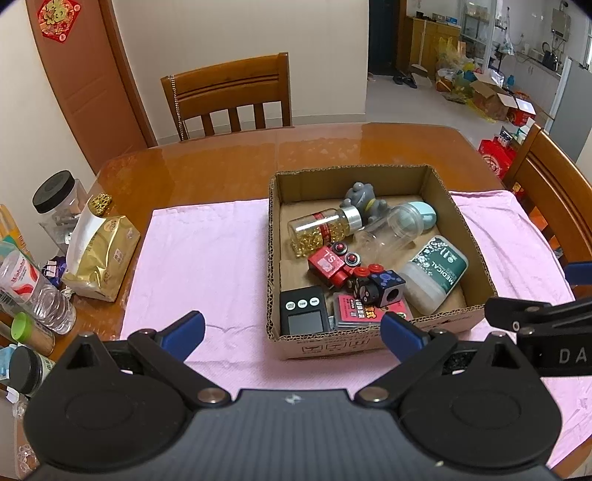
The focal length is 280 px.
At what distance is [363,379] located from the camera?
276 mm

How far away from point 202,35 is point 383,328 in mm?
2089

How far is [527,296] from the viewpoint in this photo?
0.989 feet

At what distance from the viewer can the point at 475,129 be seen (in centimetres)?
203.8

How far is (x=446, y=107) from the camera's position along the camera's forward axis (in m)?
2.31

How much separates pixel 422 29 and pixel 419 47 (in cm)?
27.3

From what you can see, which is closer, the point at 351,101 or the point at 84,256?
the point at 84,256

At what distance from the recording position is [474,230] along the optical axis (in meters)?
0.39

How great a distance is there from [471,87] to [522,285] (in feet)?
10.61

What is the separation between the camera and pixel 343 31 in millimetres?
1449

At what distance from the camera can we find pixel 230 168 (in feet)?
1.70

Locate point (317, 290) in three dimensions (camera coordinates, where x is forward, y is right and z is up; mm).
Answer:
(315, 29, -47)

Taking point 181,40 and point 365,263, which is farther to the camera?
point 181,40

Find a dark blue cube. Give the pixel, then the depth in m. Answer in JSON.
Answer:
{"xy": [389, 287], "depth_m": 0.278}

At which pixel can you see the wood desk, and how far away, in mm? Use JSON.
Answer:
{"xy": [222, 158], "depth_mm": 543}

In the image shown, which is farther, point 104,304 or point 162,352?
point 104,304

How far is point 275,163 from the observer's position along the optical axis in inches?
20.40

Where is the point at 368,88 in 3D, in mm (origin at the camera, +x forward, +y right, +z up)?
(2566, 832, 1764)

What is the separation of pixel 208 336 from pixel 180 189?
0.31 m

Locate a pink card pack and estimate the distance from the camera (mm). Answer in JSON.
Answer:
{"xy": [370, 311], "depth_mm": 283}
